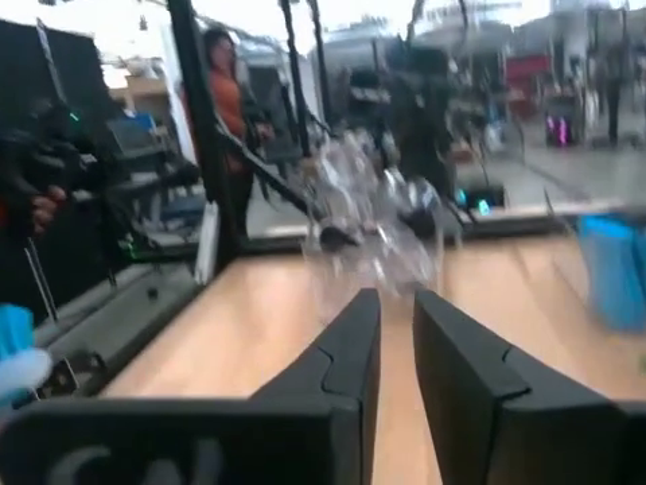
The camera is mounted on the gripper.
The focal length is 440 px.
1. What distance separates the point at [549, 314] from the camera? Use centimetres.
47.4 cm.
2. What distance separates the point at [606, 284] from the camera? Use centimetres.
43.2 cm.
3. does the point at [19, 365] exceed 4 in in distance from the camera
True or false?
True.
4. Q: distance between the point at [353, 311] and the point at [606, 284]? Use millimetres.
451 mm.
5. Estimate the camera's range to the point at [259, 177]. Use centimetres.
79.6 cm.
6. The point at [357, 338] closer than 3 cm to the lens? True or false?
False.
